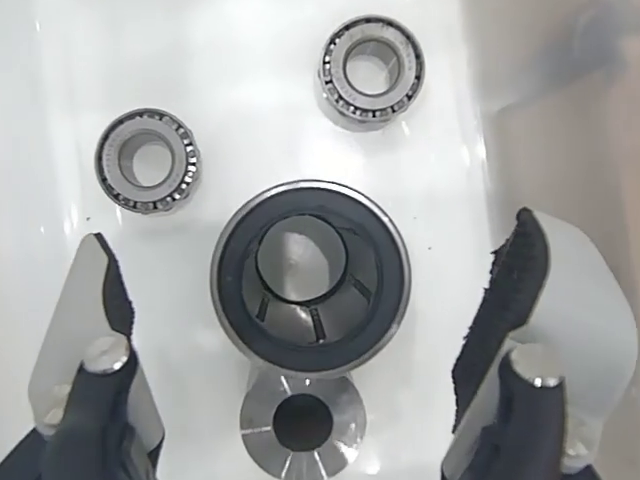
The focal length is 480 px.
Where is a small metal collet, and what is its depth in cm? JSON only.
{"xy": [303, 422], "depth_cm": 14.1}
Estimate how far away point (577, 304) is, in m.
0.084
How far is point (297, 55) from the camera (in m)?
0.187
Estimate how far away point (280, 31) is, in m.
0.187
